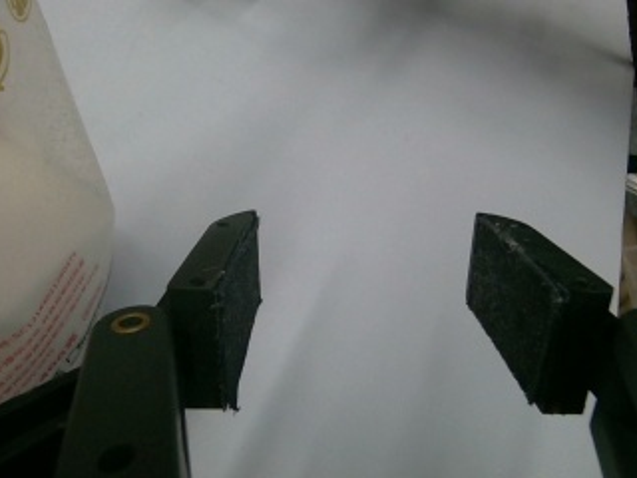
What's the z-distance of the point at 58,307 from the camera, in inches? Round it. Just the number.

5

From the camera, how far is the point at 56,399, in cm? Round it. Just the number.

7

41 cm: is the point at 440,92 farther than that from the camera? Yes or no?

no

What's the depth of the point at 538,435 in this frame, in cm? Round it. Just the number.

19

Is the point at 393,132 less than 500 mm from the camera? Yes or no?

yes

